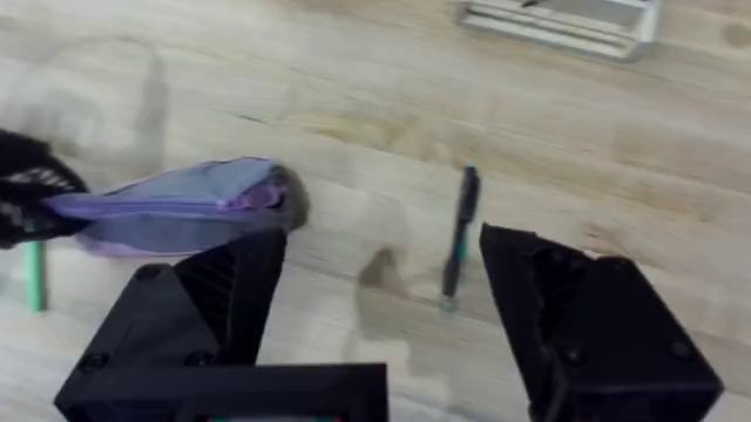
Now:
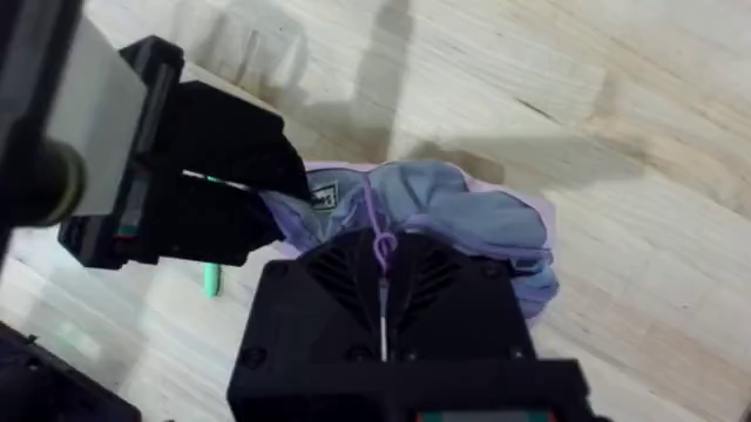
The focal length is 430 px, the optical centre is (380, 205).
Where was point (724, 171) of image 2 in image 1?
[376, 129]
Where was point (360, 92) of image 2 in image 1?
[139, 135]
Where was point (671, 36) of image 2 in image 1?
[323, 59]
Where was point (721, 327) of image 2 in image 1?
[405, 230]
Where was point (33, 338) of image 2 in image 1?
out of view
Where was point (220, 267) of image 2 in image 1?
[45, 286]
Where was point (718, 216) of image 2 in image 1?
[381, 157]
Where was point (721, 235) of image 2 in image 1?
[386, 169]
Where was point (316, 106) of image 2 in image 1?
[107, 151]
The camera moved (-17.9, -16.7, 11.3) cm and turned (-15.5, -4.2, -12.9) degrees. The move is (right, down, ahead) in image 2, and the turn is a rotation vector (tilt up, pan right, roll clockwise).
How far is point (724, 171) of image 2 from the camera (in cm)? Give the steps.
Match in image 1: (376, 129)
Lens distortion: small
Without the rotation = (376, 129) rotated by (15.5, 4.2, 12.9) degrees = (441, 5)
Parallax in x = 441 - 724 = -283 px
Pixels from centre = 441 - 380 = 61 px
Depth = (focal length * move right - pixels from centre * move ahead) / parallax = (430 * (-17.9) - 61 * 11.3) / (-283) = (-7697 - 689.3) / (-283) = -8386.3 / (-283) = 29.6 cm
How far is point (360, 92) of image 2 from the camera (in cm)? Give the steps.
Match in image 1: (139, 135)
Lens distortion: small
Without the rotation = (139, 135) rotated by (15.5, 4.2, 12.9) degrees = (193, -41)
Parallax in x = 193 - 360 = -167 px
Pixels from centre = 193 - 380 = -187 px
Depth = (focal length * move right - pixels from centre * move ahead) / parallax = (430 * (-17.9) - (-187) * 11.3) / (-167) = (-7697 - (-2113.1)) / (-167) = -5583.9 / (-167) = 33.4 cm
